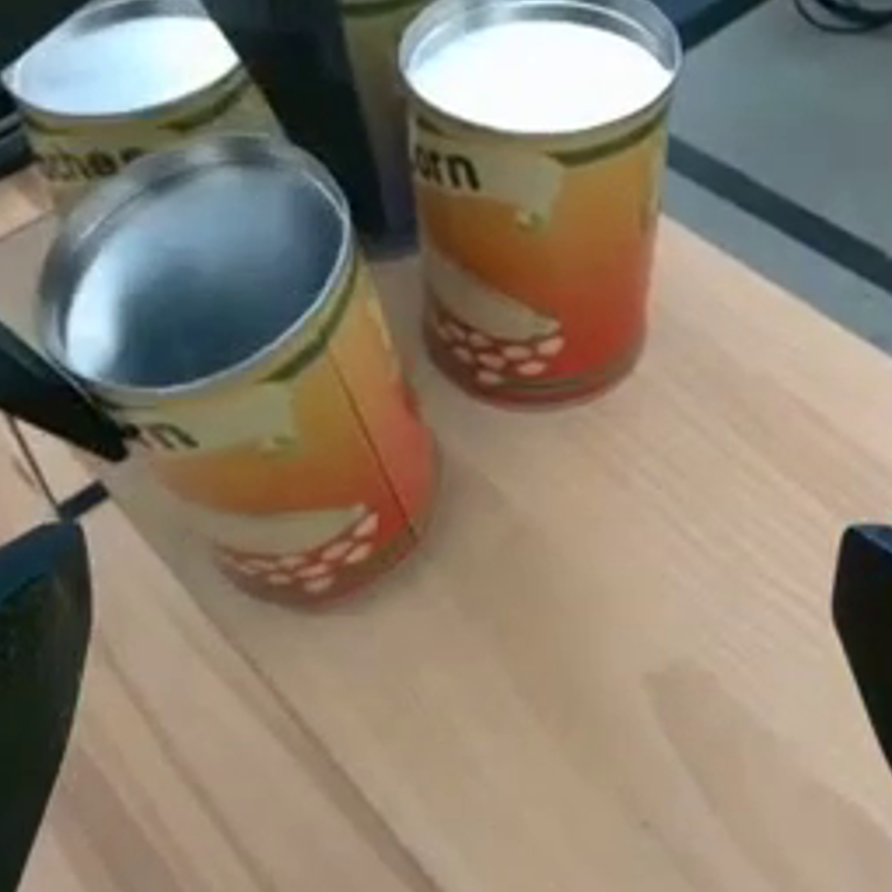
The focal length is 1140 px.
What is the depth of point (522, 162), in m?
0.262
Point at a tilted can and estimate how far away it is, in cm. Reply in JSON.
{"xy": [215, 400], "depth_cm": 22.1}
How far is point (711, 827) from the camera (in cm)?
24.6
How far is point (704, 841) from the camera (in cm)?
24.4
